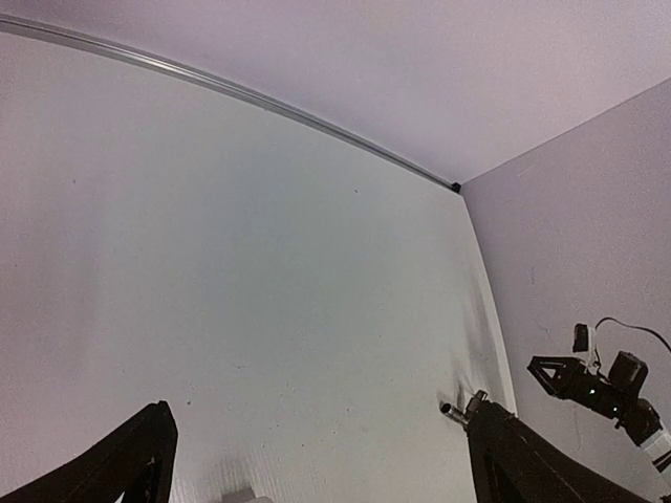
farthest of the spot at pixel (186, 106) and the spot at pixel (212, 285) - The spot at pixel (186, 106)
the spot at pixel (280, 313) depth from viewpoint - 37.9 cm
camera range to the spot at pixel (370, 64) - 50.2 cm
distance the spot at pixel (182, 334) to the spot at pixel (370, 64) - 45.9 cm
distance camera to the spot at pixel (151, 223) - 31.1 cm
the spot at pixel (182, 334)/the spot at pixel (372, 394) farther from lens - The spot at pixel (372, 394)
